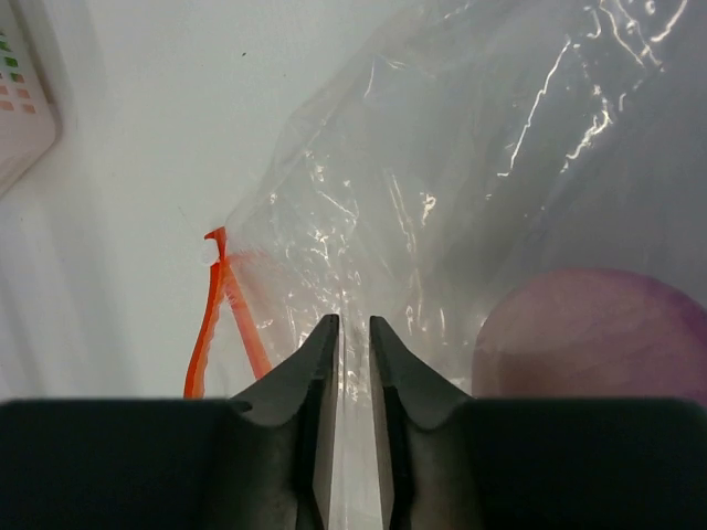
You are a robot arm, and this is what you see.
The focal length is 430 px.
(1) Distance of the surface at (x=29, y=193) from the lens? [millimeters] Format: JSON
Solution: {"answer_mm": 374}
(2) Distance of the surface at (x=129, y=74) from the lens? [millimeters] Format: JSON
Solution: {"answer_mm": 254}
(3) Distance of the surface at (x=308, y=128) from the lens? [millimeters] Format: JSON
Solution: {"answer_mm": 192}
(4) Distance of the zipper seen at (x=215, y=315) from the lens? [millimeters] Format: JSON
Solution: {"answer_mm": 260}
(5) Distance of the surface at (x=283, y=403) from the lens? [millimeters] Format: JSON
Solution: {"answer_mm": 76}
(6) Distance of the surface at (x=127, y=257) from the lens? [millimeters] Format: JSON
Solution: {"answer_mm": 308}
